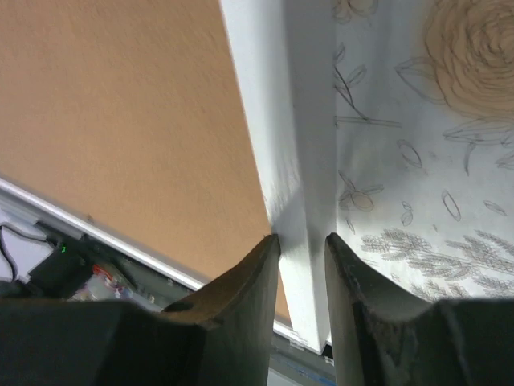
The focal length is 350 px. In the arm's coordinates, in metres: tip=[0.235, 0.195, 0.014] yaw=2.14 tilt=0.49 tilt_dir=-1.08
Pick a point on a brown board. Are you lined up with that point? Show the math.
Brown board: pixel (102, 117)
Where the gripper would land: (300, 239)
Gap right in the picture ~ -0.140 m
Gap up in the picture ~ 0.008 m
Picture right, in the arm's axes = (cos(yaw), sin(yaw)) = (cos(2.14), sin(2.14)) = (-0.539, 0.842)
Picture up, in the arm's axes = (-sin(yaw), cos(yaw)) = (-0.842, -0.539)
Move = gap right * picture right + gap up * picture up = -0.140 * (-0.539, 0.842) + 0.008 * (-0.842, -0.539) = (0.069, -0.122) m
New position = tip + move = (0.235, 0.195) + (0.069, -0.122) = (0.304, 0.073) m
Length of the move = sqrt(0.069**2 + (-0.122)**2) = 0.140 m
Lined up (within 0.02 m)? 0.140 >= 0.02, so no
